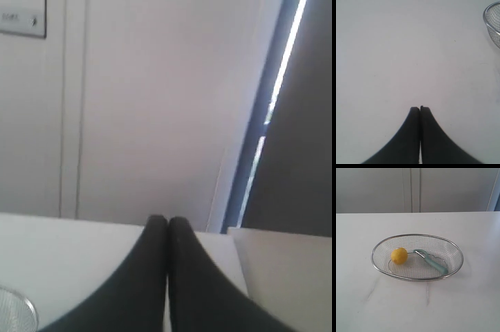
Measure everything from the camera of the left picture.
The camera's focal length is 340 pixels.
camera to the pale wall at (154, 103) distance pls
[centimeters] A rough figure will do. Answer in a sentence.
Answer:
It's 92cm away.
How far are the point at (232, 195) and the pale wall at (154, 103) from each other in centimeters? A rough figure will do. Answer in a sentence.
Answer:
It's about 35cm.
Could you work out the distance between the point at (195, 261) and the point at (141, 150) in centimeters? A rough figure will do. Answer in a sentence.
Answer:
I'd say 89cm.
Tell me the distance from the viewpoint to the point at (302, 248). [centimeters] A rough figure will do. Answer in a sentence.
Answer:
I'd estimate 93cm.
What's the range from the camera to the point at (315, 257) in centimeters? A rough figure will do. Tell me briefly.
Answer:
Estimated at 90cm.
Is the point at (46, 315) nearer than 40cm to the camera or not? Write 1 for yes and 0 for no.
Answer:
0
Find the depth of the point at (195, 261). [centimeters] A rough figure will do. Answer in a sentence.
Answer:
It's roughly 9cm from the lens.
